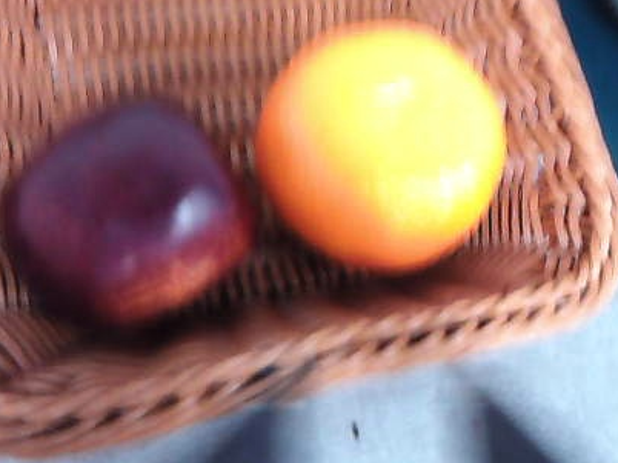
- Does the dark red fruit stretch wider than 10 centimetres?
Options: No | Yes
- No
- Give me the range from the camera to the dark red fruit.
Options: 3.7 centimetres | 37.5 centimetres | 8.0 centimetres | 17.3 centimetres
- 17.3 centimetres
